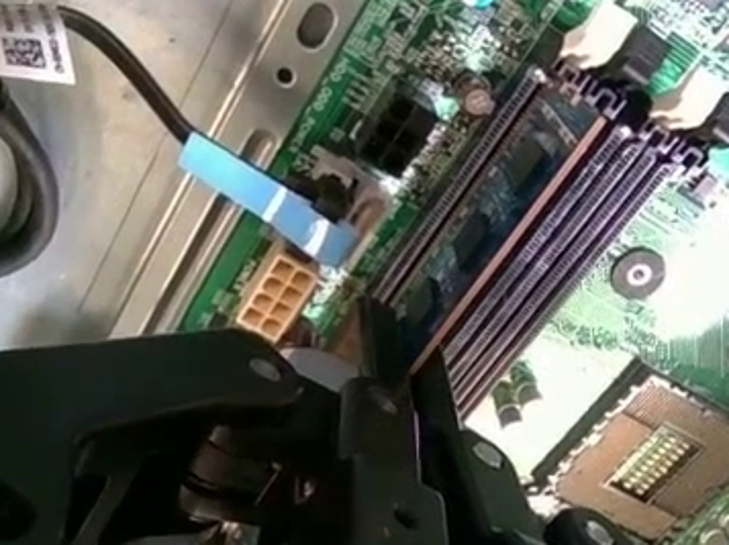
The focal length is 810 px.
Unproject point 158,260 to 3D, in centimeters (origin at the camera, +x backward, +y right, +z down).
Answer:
(-18.9, -4.8, -0.3)

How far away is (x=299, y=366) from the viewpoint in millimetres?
120

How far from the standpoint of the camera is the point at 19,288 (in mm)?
198

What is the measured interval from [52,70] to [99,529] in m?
0.11

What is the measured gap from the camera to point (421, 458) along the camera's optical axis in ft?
0.38

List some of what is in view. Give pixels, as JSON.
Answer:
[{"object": "slim dark strip", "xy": [491, 223]}]

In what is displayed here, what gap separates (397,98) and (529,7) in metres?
0.03

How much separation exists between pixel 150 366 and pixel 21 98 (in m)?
0.10

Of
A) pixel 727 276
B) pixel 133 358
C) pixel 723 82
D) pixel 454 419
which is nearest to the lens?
pixel 133 358

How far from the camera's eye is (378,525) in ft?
0.27

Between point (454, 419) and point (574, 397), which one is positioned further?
point (574, 397)

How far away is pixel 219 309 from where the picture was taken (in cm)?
17.9

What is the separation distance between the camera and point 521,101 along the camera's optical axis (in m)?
0.15

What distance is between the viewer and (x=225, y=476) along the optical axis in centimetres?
10.0

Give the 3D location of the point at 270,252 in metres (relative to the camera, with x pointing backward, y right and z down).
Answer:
(-0.164, -0.019, -0.004)

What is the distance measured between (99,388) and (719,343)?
142 millimetres

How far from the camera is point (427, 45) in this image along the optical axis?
0.15 meters

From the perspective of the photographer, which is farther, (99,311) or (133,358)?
(99,311)
